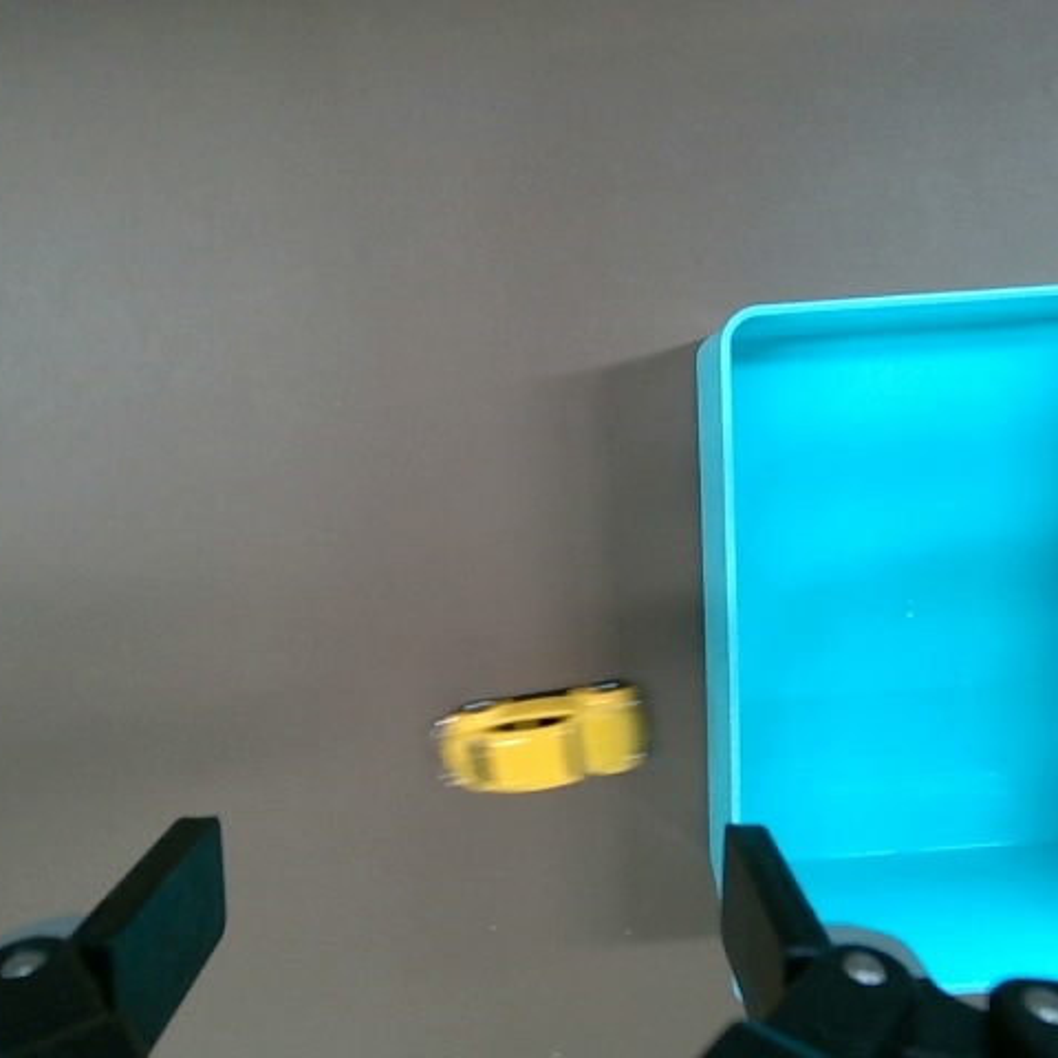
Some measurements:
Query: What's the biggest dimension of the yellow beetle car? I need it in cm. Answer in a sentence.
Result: From one end to the other, the yellow beetle car is roughly 11.5 centimetres.
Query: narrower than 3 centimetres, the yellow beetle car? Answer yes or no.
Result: No.
